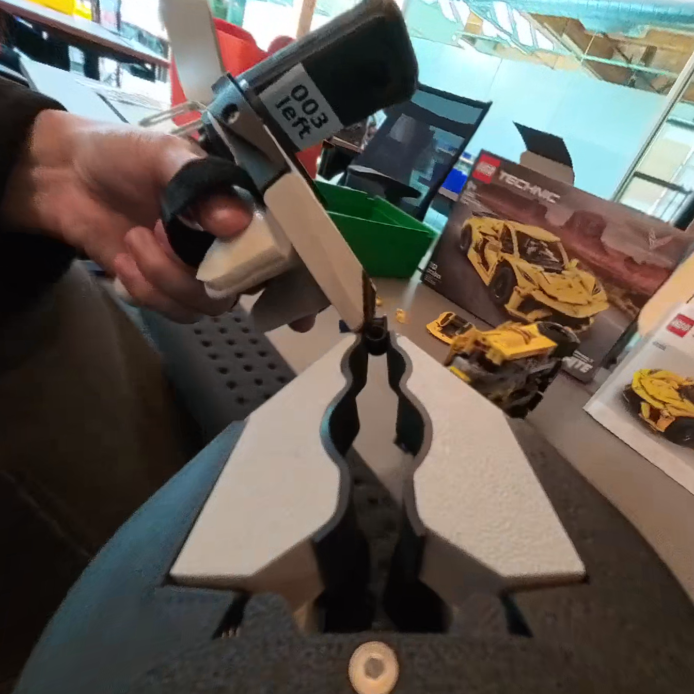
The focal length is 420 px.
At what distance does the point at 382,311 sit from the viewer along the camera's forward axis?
2.202ft

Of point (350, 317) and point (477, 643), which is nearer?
point (477, 643)

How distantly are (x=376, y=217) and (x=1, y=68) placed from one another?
110.6cm

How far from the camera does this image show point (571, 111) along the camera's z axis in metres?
4.063

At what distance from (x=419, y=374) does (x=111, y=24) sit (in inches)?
170.63

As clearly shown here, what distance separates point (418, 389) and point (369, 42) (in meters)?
0.197

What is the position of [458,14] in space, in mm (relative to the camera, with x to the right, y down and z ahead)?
(1365, -3881, 5168)

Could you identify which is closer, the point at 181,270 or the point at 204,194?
the point at 204,194

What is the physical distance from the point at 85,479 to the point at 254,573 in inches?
11.81

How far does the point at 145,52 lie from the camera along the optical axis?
257.4 cm

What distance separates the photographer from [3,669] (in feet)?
0.812

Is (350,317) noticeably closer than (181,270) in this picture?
Yes

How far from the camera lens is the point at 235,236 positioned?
0.594ft

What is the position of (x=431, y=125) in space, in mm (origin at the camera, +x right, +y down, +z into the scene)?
(309, -757, 1494)

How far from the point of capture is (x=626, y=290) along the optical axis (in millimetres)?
625

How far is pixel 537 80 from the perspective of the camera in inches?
170.42

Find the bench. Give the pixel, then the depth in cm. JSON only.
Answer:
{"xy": [567, 402], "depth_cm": 60.0}

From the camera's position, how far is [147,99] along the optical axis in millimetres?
1630

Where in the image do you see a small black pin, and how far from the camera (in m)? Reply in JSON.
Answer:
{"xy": [375, 333], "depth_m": 0.151}
